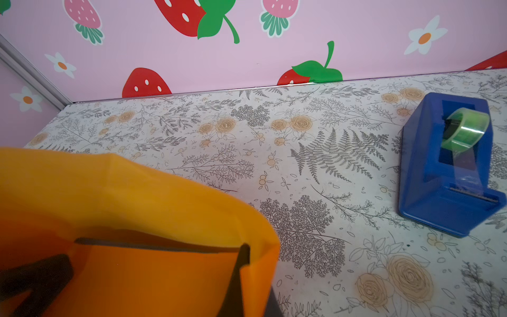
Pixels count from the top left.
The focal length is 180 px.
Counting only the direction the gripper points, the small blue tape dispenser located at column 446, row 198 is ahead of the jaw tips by 7.1 centimeters.
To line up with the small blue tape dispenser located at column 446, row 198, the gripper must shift right.
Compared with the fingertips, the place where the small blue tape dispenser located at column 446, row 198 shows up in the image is higher.
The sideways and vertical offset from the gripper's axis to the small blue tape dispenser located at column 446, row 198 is 19.0 centimeters right and 2.5 centimeters down.
